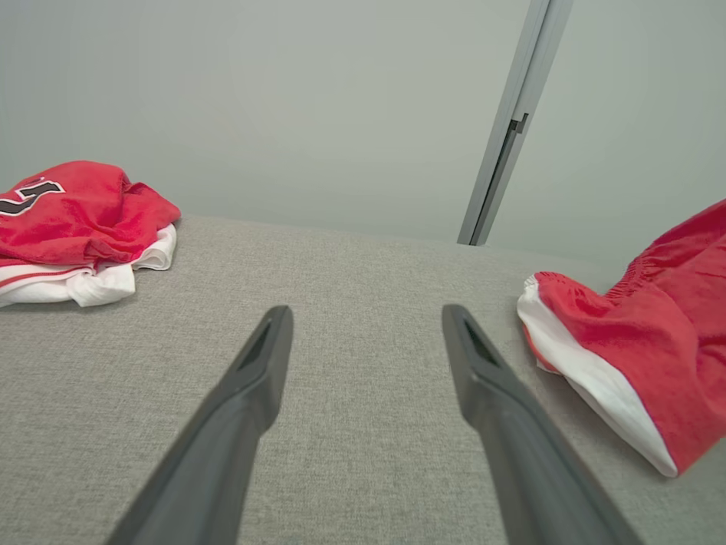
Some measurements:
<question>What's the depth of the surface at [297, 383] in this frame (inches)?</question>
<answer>Approx. 9.0 in</answer>
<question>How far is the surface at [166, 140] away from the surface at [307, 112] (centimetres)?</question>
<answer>Approx. 24.3 cm</answer>
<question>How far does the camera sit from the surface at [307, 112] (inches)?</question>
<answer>Approx. 24.7 in</answer>
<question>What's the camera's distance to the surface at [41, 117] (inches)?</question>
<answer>Approx. 23.9 in</answer>
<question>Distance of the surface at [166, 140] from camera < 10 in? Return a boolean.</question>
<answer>False</answer>
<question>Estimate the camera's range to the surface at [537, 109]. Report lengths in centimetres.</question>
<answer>Approx. 64.8 cm</answer>
